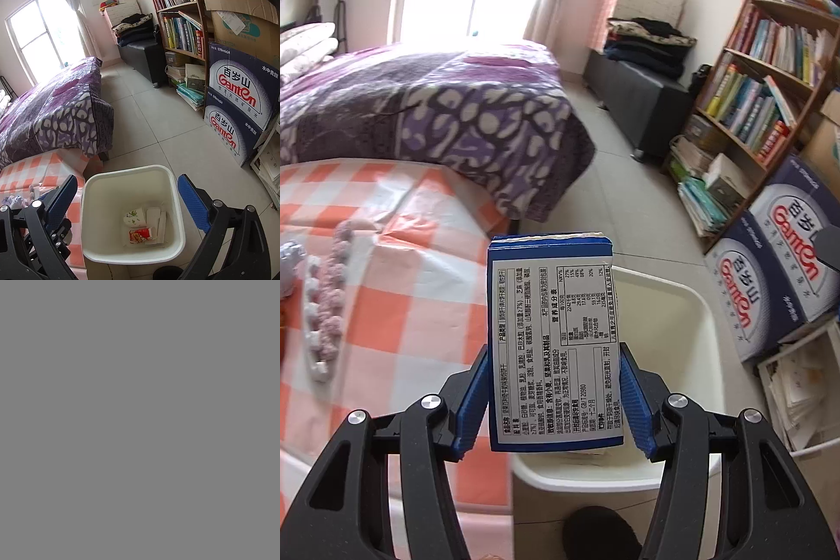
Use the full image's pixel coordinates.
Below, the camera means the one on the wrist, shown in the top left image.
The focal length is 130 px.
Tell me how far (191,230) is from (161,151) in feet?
1.33

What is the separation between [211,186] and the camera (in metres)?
0.50

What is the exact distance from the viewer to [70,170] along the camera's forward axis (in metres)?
0.39

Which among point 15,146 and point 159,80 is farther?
point 159,80

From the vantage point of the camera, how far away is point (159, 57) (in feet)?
2.94

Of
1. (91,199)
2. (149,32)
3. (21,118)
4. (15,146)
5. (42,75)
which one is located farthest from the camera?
(42,75)

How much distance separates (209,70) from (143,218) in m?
0.71

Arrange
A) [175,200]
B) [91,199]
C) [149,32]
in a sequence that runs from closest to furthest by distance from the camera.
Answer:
[175,200], [91,199], [149,32]

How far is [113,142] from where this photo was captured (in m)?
0.78

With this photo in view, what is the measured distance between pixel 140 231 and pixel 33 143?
568mm

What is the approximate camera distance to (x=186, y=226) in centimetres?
41.3

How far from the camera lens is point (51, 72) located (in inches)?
75.35

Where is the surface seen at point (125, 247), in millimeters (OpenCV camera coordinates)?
(-44, 399, 371)

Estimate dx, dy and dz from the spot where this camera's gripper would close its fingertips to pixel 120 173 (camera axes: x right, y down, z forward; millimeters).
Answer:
(-38, 46, 195)

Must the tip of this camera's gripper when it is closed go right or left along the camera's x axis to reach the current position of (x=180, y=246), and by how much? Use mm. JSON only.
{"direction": "right", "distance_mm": 92}

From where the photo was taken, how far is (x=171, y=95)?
1013 millimetres

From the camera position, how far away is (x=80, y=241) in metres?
0.21

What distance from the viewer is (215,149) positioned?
0.61 m

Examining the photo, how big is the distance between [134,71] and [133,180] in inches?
62.70

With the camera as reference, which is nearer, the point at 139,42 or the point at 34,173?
the point at 34,173

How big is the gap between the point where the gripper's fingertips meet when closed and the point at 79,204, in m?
0.24

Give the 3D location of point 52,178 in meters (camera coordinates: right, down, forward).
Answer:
(-0.284, 0.126, 0.353)

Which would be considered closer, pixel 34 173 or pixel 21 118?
pixel 34 173

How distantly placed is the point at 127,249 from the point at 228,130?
66.8 cm

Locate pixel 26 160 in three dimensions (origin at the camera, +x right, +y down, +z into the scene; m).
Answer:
(-0.508, 0.093, 0.429)

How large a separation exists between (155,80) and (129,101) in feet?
0.95

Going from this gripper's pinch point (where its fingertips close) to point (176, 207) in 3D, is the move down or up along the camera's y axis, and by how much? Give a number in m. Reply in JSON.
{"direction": "down", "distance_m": 0.102}
